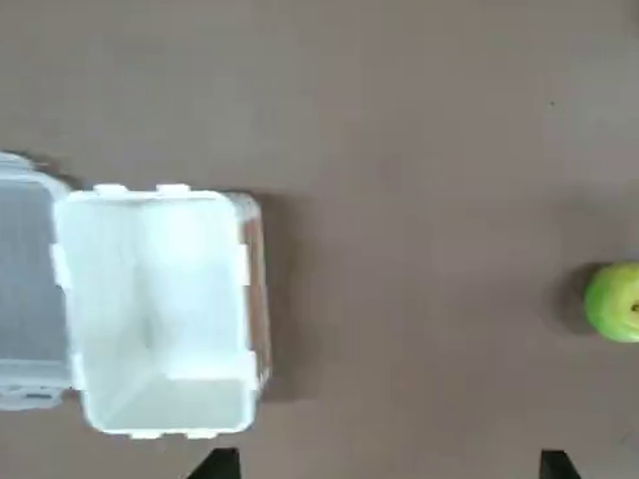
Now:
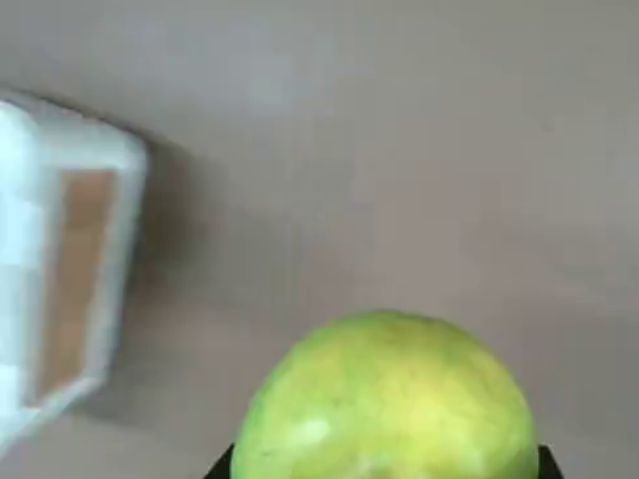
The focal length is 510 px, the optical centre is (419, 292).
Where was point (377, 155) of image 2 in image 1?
[407, 152]
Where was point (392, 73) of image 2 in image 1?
[400, 98]
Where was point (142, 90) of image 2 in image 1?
[242, 165]
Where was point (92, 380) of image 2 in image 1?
[268, 369]
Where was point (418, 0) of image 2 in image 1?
[401, 48]
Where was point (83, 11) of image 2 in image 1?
[190, 128]
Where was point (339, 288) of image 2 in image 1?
[411, 247]
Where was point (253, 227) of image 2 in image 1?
[342, 227]
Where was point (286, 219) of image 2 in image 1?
[362, 214]
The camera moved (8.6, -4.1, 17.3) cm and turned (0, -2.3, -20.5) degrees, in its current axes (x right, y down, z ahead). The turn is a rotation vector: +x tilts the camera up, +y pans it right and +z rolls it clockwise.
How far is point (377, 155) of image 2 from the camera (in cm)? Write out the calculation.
In image 1: (407, 152)
Lens distortion: small
With the camera's turn undone = (407, 152) rotated by (0, 2.3, 20.5) degrees = (477, 160)
Disparity in x = 477 − 377 = 100 px
Pixels from centre = 477 − 419 = 58 px
Depth = (focal length × move right − pixels from centre × move ahead) / disparity = (510 × 8.6 − 58 × 17.3) / 100 = (4386 − 1003.4) / 100 = 3382.6 / 100 = 33.8 cm
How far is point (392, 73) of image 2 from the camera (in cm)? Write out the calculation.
In image 1: (400, 98)
Lens distortion: small
With the camera's turn undone = (400, 98) rotated by (0, 2.3, 20.5) degrees = (489, 107)
Disparity in x = 489 − 392 = 97 px
Pixels from centre = 489 − 419 = 70 px
Depth = (focal length × move right − pixels from centre × move ahead) / disparity = (510 × 8.6 − 70 × 17.3) / 97 = (4386 − 1211) / 97 = 3175 / 97 = 32.7 cm
